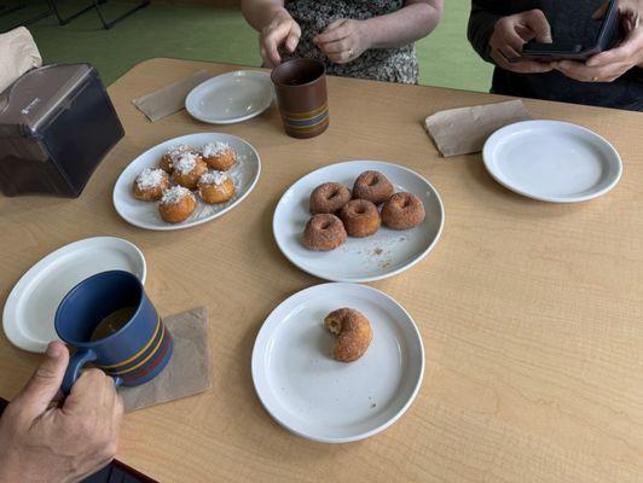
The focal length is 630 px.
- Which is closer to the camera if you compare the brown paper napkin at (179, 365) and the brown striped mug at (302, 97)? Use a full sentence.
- Of the brown paper napkin at (179, 365) and the brown striped mug at (302, 97), the camera is closer to the brown paper napkin.
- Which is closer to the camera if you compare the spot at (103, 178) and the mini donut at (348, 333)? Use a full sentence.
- Of the spot at (103, 178) and the mini donut at (348, 333), the camera is closer to the mini donut at (348, 333).
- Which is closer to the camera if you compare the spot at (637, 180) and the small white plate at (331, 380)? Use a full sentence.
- Of the spot at (637, 180) and the small white plate at (331, 380), the camera is closer to the small white plate at (331, 380).
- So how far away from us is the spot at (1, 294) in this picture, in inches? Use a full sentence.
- Measured from the camera, the spot at (1, 294) is 28.2 in away.
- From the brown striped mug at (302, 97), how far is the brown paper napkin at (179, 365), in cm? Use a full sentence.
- The brown paper napkin at (179, 365) lies at a distance from the brown striped mug at (302, 97) of about 38.3 cm.
